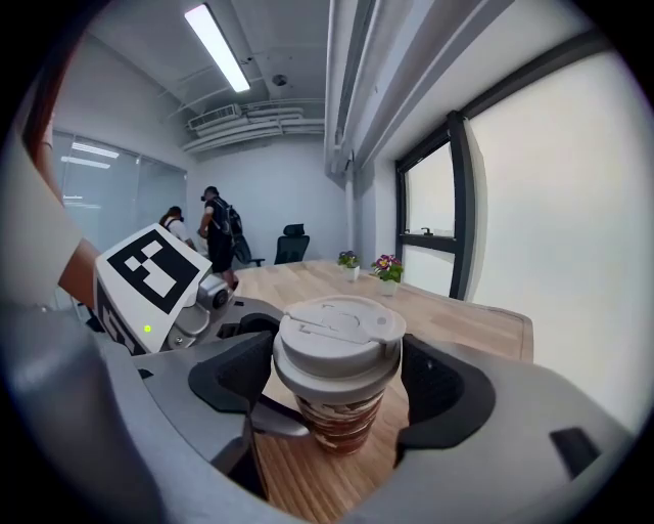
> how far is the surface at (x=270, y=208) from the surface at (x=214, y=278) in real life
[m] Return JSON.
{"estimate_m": 2.82}
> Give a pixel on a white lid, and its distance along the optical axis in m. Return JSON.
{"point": [337, 339], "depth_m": 0.08}
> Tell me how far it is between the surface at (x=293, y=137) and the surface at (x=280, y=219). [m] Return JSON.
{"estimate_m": 1.56}
